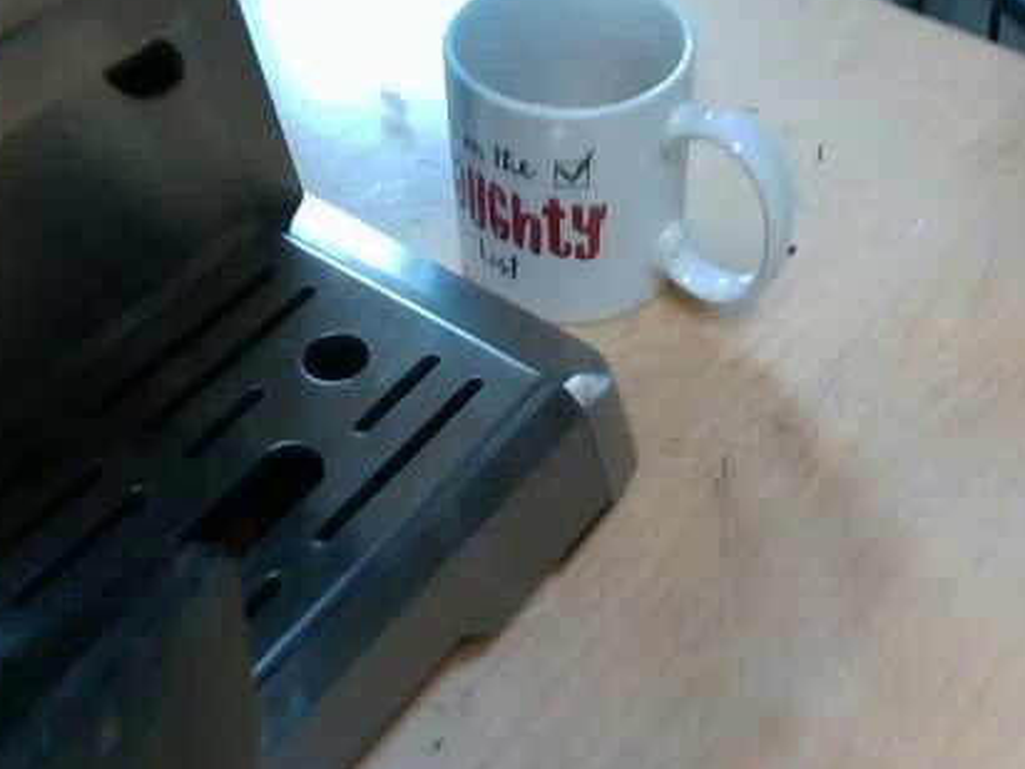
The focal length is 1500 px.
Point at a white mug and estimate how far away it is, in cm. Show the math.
Location: (568, 145)
Edge pixels: (452, 158), (759, 125)
Span in the image = sqrt((759 - 452)^2 + (158 - 125)^2) = 309 px
Real span: about 10.0 cm
Depth = focal length * real span / span in the image = 1500 * 10.0 / 309 = 48.5 cm
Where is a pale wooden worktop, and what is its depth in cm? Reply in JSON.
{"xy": [966, 484], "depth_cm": 47.7}
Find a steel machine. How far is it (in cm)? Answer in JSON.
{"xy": [68, 235], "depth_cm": 40.1}
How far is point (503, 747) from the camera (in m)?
0.406
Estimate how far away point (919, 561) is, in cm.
45.5
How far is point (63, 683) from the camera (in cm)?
9.1
